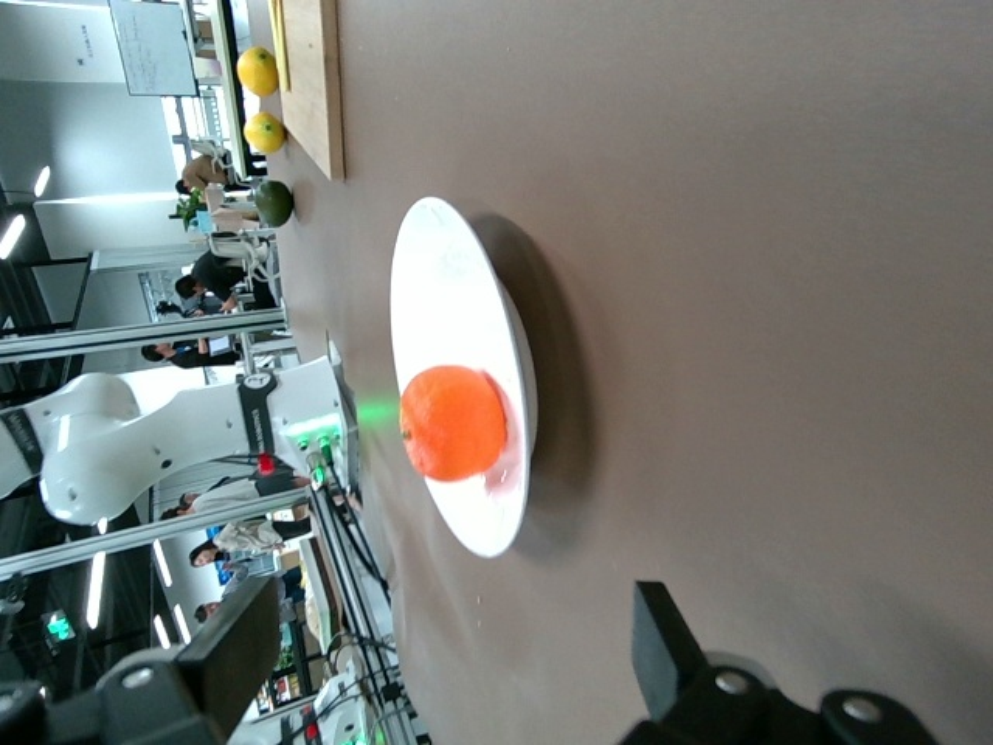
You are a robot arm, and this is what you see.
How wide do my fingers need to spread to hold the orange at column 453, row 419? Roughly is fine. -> 63 mm
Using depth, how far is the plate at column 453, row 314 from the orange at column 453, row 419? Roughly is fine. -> 81 mm
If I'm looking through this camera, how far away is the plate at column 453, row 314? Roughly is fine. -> 398 mm
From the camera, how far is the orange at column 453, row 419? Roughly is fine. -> 352 mm
